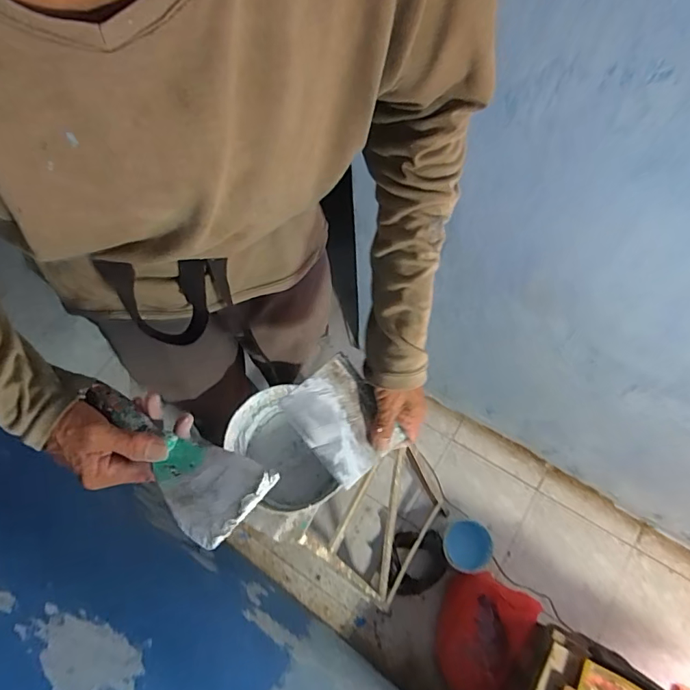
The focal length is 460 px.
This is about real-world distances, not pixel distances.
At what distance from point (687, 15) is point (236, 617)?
1441 millimetres

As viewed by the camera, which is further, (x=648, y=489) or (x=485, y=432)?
(x=485, y=432)

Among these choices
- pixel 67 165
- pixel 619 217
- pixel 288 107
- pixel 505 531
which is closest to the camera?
pixel 67 165

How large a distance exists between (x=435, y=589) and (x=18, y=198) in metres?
1.930

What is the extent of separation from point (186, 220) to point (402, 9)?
195 mm

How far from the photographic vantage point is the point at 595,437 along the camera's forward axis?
165.7 cm

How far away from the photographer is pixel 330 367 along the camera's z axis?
514mm

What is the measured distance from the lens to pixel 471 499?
6.415 ft

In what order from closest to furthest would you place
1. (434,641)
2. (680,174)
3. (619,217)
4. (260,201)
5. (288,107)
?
(288,107) → (260,201) → (680,174) → (619,217) → (434,641)

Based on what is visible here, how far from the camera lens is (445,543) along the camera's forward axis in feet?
5.741

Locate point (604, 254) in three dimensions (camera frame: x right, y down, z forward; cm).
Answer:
(54.8, -19.2, 98.2)

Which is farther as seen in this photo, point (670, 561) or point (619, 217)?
point (670, 561)

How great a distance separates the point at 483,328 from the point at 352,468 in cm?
105.5

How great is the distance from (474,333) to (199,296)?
117.1cm

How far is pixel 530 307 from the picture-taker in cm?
124.9

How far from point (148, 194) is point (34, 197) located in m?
0.063

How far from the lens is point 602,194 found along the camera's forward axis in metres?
0.883

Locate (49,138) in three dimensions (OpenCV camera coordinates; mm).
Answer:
(-152, -106, 239)

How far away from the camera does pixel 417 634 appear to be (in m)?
1.760

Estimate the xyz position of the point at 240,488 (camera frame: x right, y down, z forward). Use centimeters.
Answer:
(-9.4, 12.9, 41.8)

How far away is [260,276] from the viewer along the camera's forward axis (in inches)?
21.24

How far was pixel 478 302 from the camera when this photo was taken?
1332mm

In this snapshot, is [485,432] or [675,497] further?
[485,432]
